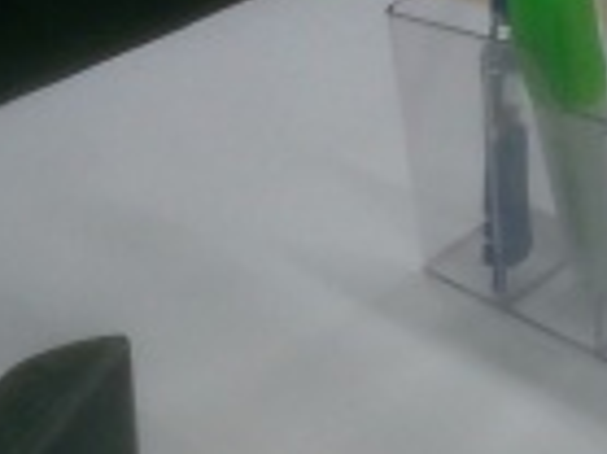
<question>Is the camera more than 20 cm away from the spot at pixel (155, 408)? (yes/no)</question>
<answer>yes</answer>
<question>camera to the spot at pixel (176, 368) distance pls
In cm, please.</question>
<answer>roughly 33.2 cm</answer>
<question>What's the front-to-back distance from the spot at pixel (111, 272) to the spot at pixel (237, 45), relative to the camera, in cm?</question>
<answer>roughly 18.1 cm</answer>
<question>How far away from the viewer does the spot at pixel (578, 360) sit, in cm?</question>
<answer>roughly 30.0 cm</answer>
